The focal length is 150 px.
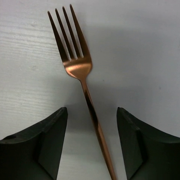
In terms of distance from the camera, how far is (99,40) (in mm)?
137

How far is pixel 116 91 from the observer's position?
0.150 m

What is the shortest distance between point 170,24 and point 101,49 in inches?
2.74

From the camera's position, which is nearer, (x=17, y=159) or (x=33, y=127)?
(x=17, y=159)

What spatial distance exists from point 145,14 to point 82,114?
11.2 centimetres

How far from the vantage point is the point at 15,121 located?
0.152m

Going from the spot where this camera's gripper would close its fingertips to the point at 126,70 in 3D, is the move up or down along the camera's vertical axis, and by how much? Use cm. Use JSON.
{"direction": "up", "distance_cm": 4.0}

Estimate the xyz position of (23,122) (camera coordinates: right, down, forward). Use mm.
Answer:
(-69, 34, 153)

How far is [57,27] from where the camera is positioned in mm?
132

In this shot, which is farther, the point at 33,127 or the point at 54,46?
the point at 54,46

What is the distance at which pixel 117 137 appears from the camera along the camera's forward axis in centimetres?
16.3

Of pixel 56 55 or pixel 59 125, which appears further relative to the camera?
pixel 56 55

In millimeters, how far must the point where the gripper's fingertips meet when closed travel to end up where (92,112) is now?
4

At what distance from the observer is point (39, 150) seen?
0.250ft

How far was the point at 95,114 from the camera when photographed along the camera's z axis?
0.152 metres

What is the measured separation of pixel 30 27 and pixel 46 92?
0.060m

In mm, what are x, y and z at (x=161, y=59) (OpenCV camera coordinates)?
(70, -31, 144)

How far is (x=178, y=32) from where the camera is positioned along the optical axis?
139 mm

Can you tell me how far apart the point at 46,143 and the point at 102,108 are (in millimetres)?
79

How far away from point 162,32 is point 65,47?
9.2cm

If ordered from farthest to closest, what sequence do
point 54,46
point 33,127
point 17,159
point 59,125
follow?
point 54,46 → point 59,125 → point 33,127 → point 17,159

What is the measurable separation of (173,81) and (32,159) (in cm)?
14.6

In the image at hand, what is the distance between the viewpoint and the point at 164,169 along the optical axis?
0.182 ft

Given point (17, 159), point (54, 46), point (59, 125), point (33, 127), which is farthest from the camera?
point (54, 46)

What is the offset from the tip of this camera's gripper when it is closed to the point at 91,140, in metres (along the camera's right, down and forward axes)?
(0.000, 0.036, 0.013)

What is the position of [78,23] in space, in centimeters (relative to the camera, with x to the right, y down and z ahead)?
(-1.0, -5.7, 12.6)

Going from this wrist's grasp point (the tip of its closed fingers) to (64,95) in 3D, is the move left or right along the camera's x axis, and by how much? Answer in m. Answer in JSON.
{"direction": "left", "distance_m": 0.026}
